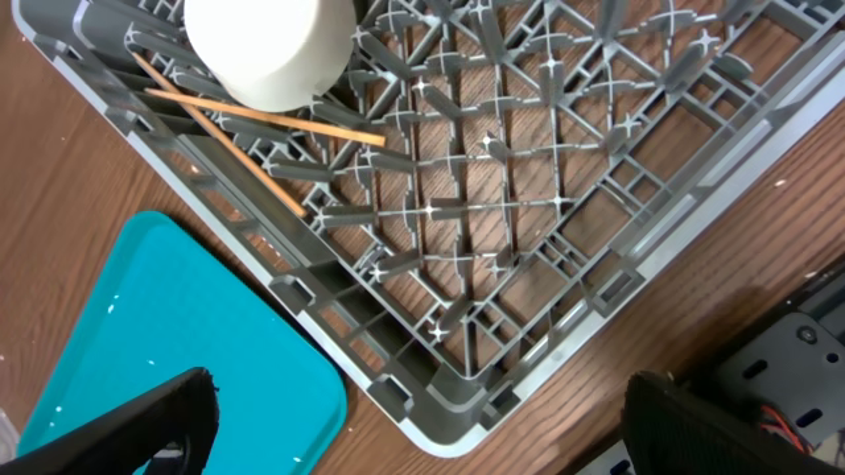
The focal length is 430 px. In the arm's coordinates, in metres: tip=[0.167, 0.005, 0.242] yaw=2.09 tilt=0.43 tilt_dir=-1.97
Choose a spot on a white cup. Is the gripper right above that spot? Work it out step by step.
White cup: pixel (271, 45)
Going straight down, the gripper lands at: (506, 255)
Gap right in the image ~ -0.147 m
Gap up in the image ~ 0.143 m
Image right, in the arm's axes = (cos(yaw), sin(yaw)) = (cos(2.09), sin(2.09)) = (-0.496, 0.868)
Image up, in the arm's axes = (-sin(yaw), cos(yaw)) = (-0.868, -0.496)
Move = gap right * image right + gap up * image up = -0.147 * (-0.496, 0.868) + 0.143 * (-0.868, -0.496) = (-0.051, -0.199) m
Target = tip + move = (0.167, 0.005) + (-0.051, -0.199) = (0.116, -0.194) m
Distance to move = sqrt((-0.051)**2 + (-0.199)**2) = 0.205 m
Lined up (within 0.02 m)? 0.205 >= 0.02, so no
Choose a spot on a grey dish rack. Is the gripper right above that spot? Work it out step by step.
Grey dish rack: pixel (450, 360)
Going straight down, the gripper lands at: (506, 255)
Gap right in the image ~ -0.042 m
Gap up in the image ~ -0.086 m
Image right, in the arm's axes = (cos(yaw), sin(yaw)) = (cos(2.09), sin(2.09)) = (-0.496, 0.868)
Image up, in the arm's axes = (-sin(yaw), cos(yaw)) = (-0.868, -0.496)
Move = gap right * image right + gap up * image up = -0.042 * (-0.496, 0.868) + (-0.086) * (-0.868, -0.496) = (0.095, 0.006) m
Target = tip + move = (0.167, 0.005) + (0.095, 0.006) = (0.262, 0.011) m
Distance to move = sqrt(0.095**2 + 0.006**2) = 0.095 m
Lined up (within 0.02 m)? 0.095 >= 0.02, so no
